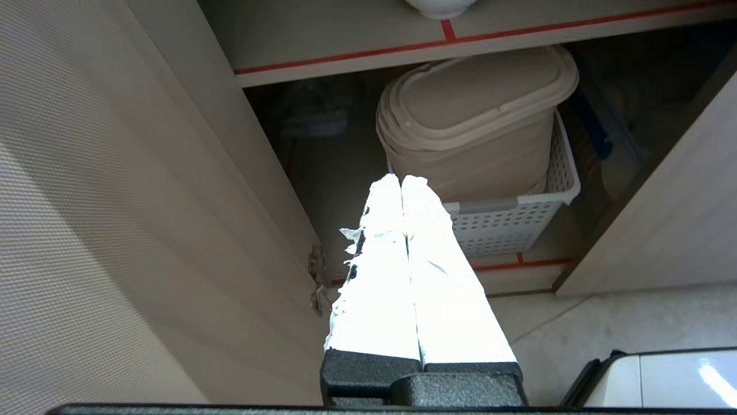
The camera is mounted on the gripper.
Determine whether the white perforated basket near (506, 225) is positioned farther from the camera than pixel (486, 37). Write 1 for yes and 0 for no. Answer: 1
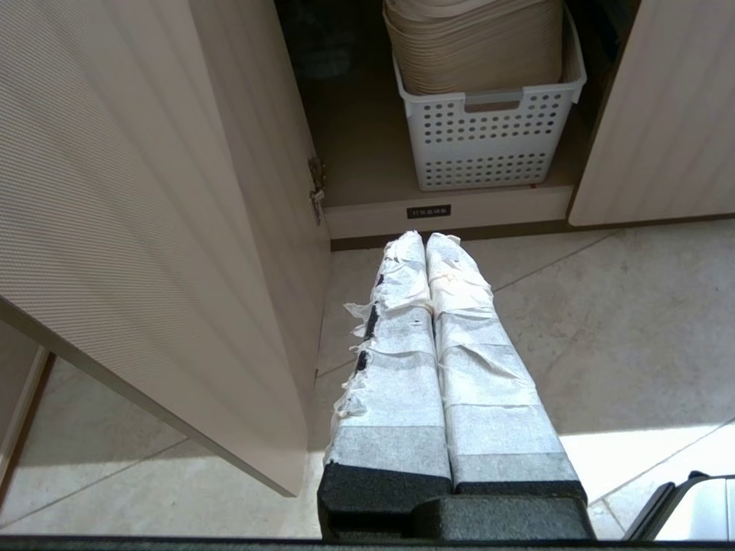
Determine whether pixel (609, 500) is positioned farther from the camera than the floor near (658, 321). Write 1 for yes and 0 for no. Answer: 0
